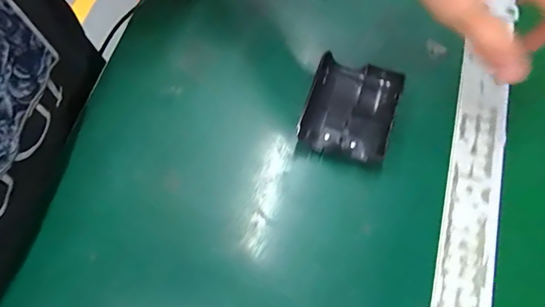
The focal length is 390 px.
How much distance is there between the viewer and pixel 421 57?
0.35 m

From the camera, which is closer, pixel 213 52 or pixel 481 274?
pixel 481 274

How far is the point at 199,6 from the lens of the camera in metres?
0.36

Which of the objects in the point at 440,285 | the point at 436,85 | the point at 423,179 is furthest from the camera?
the point at 436,85

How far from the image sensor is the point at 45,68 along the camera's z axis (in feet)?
0.81

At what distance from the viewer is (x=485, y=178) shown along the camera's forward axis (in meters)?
0.31

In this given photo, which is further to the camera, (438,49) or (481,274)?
(438,49)

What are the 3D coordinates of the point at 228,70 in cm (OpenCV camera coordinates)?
(-4.3, -8.0, 37.6)

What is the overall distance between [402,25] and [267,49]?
125 mm

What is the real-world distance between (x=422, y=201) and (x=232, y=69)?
0.21 meters

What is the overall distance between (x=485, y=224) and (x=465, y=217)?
0.57 inches

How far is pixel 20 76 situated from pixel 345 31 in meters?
0.26

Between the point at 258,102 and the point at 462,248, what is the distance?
0.699ft

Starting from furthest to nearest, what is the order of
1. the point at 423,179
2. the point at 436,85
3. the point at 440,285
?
the point at 436,85, the point at 423,179, the point at 440,285

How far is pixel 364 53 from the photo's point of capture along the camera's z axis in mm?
359

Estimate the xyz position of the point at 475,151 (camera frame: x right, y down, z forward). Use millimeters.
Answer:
(165, -2, 317)

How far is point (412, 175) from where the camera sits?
0.31m

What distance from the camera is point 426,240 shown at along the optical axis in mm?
298

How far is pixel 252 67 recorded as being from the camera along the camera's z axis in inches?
14.74

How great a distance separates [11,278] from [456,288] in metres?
0.33

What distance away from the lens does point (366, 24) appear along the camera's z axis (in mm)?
357

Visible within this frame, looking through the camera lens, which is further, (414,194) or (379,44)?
(379,44)

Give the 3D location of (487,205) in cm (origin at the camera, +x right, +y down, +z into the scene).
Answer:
(16.5, 4.0, 29.9)
